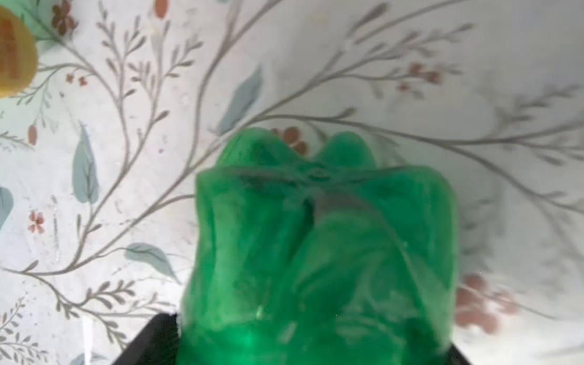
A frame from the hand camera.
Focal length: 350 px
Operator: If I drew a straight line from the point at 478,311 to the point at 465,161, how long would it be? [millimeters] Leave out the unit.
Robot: 45
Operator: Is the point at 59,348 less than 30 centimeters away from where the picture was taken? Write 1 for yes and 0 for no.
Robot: 1
